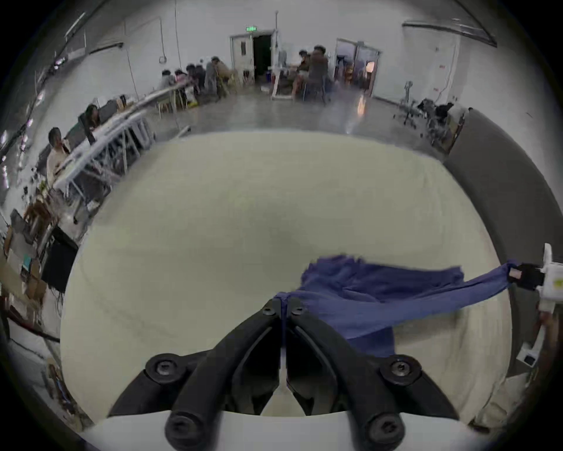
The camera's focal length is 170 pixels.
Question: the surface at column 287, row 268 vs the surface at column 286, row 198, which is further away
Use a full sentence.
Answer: Between the surface at column 287, row 268 and the surface at column 286, row 198, the object deeper in the scene is the surface at column 286, row 198.

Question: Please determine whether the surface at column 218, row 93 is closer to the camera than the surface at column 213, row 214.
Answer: nope

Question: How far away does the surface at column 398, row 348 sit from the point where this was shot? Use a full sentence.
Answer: Along the camera's viewing axis, the surface at column 398, row 348 is 19.4 cm out.

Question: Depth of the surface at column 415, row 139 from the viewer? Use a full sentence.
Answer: The distance from the camera to the surface at column 415, row 139 is 240.0 cm.

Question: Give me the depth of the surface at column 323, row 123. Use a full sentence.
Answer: From the viewpoint of this photo, the surface at column 323, row 123 is 221.5 cm away.

